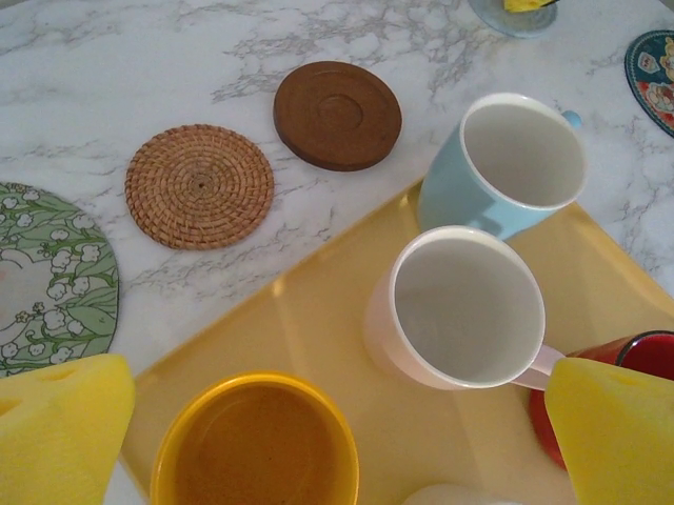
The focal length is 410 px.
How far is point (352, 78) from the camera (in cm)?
36.5
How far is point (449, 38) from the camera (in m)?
0.42
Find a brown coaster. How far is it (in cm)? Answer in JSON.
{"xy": [200, 181], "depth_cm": 30.8}
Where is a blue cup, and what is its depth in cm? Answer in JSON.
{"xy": [511, 165], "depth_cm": 29.3}
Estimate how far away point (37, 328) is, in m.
0.25
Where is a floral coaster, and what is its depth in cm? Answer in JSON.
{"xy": [59, 281], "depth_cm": 26.6}
